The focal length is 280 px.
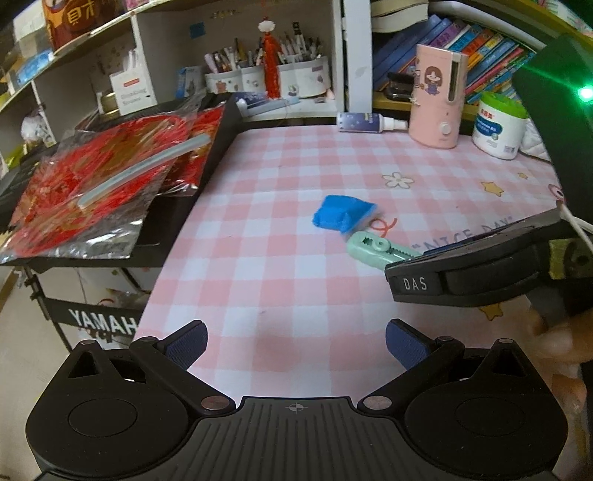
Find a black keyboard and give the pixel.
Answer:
(217, 145)

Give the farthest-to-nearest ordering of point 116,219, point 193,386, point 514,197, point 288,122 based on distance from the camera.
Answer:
1. point 288,122
2. point 514,197
3. point 116,219
4. point 193,386

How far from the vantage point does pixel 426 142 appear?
38.1 cm

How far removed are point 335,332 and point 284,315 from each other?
4.1 centimetres

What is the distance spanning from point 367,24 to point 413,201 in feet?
0.991

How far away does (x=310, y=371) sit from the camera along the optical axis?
0.578 feet

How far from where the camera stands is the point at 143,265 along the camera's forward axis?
285mm

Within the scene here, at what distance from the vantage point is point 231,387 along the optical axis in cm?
17.1

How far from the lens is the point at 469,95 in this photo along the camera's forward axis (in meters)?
0.433

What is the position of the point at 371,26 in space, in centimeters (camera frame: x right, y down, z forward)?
(12.6, -39.3, 34.1)

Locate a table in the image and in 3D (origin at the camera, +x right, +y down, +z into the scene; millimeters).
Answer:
(282, 236), at (-15, -18, 266)

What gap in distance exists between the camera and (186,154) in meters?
0.315

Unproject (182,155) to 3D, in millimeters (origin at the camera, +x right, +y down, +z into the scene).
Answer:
(-146, -127, 315)

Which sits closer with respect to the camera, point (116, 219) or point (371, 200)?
point (116, 219)

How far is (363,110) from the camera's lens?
425mm

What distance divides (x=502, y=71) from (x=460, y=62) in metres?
0.266

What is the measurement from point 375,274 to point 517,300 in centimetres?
14.0

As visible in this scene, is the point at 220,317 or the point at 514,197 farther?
the point at 514,197

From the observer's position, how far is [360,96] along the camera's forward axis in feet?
1.338
